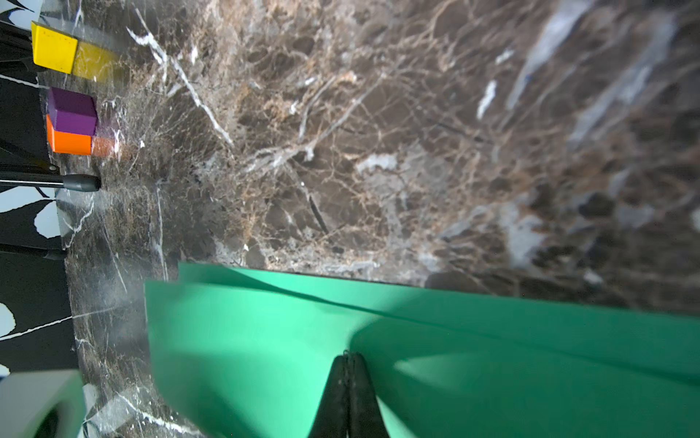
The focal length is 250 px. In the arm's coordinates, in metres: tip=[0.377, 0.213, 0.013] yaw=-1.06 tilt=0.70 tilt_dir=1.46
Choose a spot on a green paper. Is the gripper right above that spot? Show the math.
Green paper: at (246, 347)
Spot straight below the gripper: (351, 360)
Error right in the image ≈ -0.068 m
Error up in the image ≈ -0.018 m, after correcting for the viewing angle (in raw pixels, the point is above the landing spot)
Image right, in the arm's axes = (cos(yaw), sin(yaw)) = (cos(-1.06), sin(-1.06)) = (0.489, -0.872)
Image up, in the arm's axes = (-sin(yaw), cos(yaw)) = (0.872, 0.489)
Move = error right * image right + error up * image up = -0.068 * (0.489, -0.872) + (-0.018) * (0.872, 0.489) = (-0.049, 0.050) m
New position = tip + move = (0.377, 0.213) + (-0.049, 0.050) = (0.328, 0.263) m
Distance to move = sqrt((-0.049)^2 + 0.050^2) = 0.070 m
Lined up (within 0.02 m)? 0.070 >= 0.02, so no
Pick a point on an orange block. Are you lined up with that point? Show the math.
Orange block: at (66, 143)
Spot straight below the gripper: (351, 360)
Error right in the image ≈ -0.345 m
Error up in the image ≈ 0.115 m
Image right, in the arm's axes = (cos(yaw), sin(yaw)) = (cos(-1.06), sin(-1.06)) = (0.489, -0.872)
Image up, in the arm's axes = (-sin(yaw), cos(yaw)) = (0.872, 0.489)
Move = error right * image right + error up * image up = -0.345 * (0.489, -0.872) + 0.115 * (0.872, 0.489) = (-0.068, 0.357) m
New position = tip + move = (0.377, 0.213) + (-0.068, 0.357) = (0.309, 0.570) m
Distance to move = sqrt((-0.068)^2 + 0.357^2) = 0.363 m
Lined up (within 0.02 m)? 0.363 >= 0.02, so no
